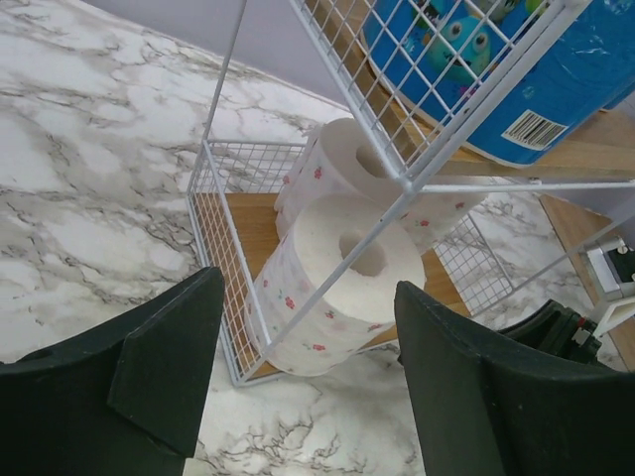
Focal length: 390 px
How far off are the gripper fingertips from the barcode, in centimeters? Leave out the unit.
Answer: 11.2
